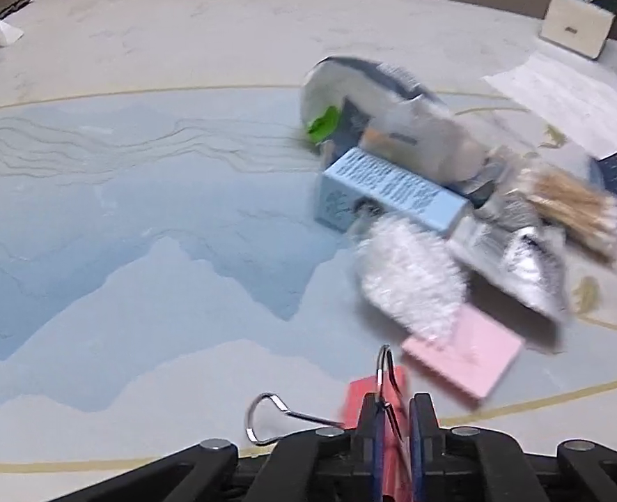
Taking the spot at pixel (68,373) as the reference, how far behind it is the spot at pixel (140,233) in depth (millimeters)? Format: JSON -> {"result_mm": 65}
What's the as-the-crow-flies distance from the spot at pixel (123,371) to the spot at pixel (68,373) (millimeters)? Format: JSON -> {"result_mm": 26}
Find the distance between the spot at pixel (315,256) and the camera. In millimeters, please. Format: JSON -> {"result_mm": 267}
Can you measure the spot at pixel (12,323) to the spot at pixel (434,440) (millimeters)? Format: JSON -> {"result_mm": 204}
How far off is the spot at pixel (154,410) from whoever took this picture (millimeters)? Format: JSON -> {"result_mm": 197}
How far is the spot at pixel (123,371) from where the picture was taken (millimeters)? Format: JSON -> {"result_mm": 209}
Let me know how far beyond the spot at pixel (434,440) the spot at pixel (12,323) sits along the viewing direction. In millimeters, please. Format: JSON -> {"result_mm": 113}
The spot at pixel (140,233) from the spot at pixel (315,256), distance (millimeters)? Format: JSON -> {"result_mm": 94}
